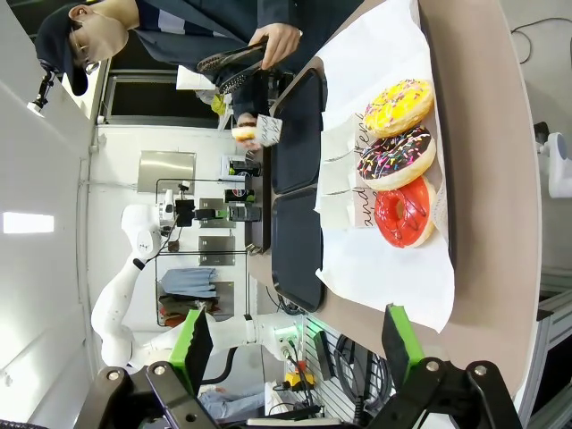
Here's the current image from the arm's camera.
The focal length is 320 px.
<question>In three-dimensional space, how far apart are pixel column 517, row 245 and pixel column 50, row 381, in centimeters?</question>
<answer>357.4 centimeters</answer>
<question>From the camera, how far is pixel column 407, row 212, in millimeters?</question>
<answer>343 millimeters</answer>
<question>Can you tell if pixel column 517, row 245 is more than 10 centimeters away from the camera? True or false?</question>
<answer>true</answer>
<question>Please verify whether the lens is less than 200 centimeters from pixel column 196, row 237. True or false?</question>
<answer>false</answer>
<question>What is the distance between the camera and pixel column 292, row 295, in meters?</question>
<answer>0.800 meters</answer>
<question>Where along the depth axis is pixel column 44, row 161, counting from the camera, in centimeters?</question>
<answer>254.3 centimeters</answer>
